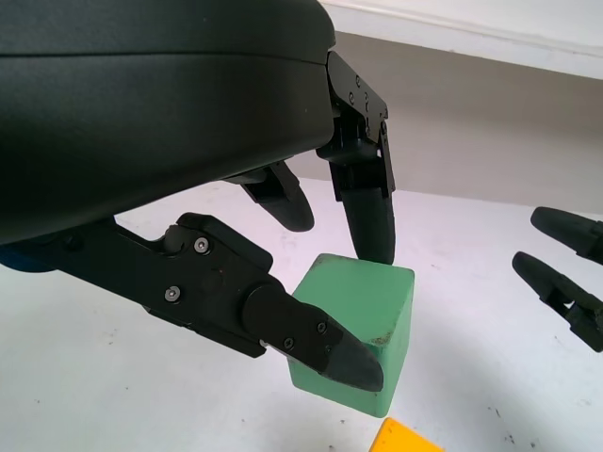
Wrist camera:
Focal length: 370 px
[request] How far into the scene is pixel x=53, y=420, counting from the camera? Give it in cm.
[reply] 26.0 cm
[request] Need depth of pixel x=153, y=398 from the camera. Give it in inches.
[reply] 11.0 in
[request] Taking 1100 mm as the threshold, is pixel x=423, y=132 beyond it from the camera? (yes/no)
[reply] no
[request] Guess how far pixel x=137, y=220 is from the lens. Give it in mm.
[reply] 426 mm
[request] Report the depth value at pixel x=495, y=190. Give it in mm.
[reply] 588 mm
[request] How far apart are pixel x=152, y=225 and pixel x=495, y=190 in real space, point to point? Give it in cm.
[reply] 51.2 cm
